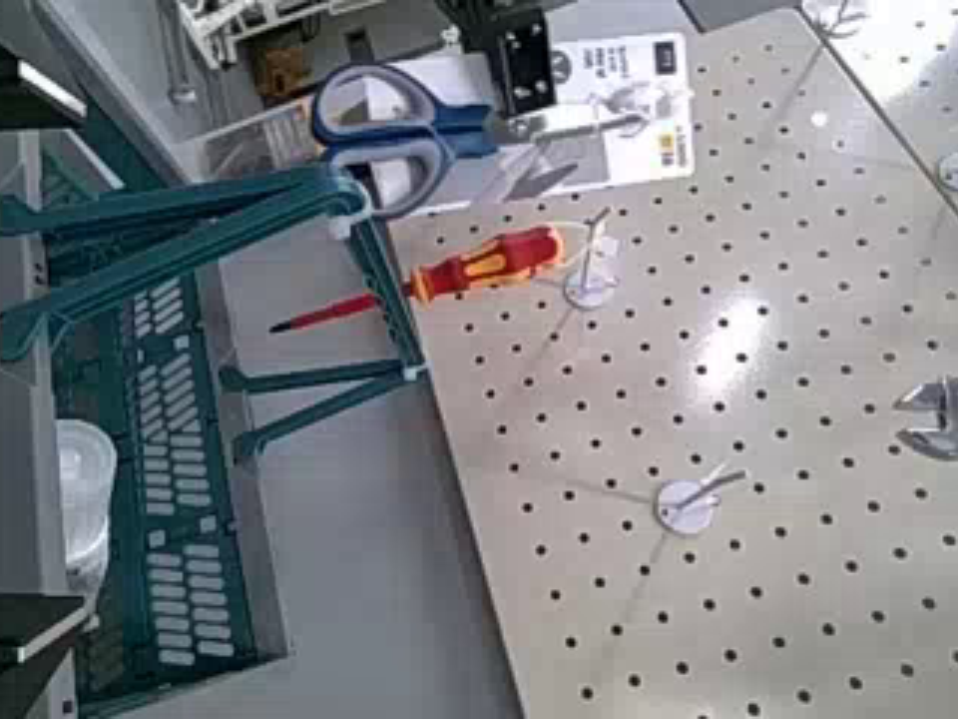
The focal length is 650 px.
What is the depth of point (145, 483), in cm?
39.0
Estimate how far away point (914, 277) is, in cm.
45.0
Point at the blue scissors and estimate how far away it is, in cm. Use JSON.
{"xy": [438, 136], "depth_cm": 30.3}
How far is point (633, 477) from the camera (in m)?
0.433
